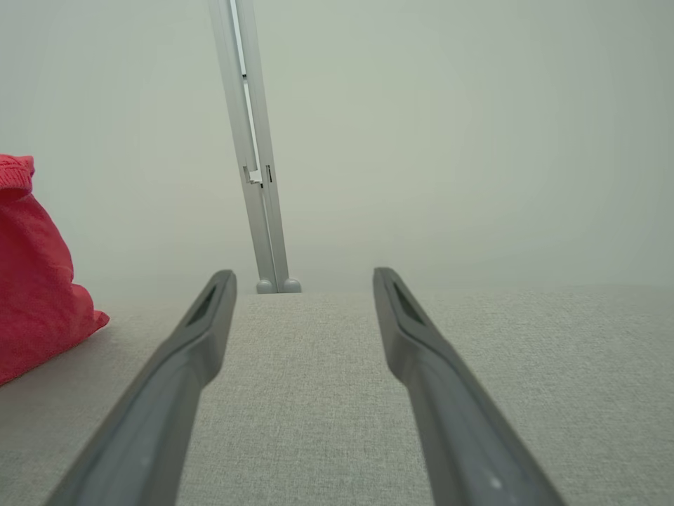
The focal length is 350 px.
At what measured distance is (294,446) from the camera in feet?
0.817

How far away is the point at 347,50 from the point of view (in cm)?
60.8

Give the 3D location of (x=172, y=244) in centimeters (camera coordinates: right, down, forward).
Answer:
(-38.9, -1.9, 77.8)

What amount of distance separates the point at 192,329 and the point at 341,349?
0.279 meters

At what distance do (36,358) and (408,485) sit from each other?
38.4cm

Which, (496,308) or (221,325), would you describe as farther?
(496,308)

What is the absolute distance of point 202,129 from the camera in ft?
2.206

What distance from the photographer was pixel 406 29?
0.593 meters

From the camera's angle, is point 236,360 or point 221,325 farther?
point 236,360

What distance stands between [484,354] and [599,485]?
0.124m

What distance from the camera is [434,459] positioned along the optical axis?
68mm

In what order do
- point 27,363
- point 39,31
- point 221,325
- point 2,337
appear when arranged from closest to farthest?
point 221,325 → point 2,337 → point 27,363 → point 39,31

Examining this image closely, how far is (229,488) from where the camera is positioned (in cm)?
22.1

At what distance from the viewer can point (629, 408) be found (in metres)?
0.275

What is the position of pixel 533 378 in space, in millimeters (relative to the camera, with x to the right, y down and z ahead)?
(161, 104, 306)

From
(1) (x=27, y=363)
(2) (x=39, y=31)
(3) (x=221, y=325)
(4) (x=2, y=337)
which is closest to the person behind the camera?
(3) (x=221, y=325)

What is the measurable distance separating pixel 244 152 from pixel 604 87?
638 mm

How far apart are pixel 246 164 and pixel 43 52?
1.590 ft

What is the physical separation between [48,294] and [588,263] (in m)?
0.890

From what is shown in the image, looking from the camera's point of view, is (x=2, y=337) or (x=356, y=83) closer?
(x=2, y=337)

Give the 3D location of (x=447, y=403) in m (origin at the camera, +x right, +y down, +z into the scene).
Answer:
(0.021, 0.029, 0.070)

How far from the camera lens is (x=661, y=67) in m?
0.599

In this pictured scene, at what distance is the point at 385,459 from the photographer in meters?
0.240
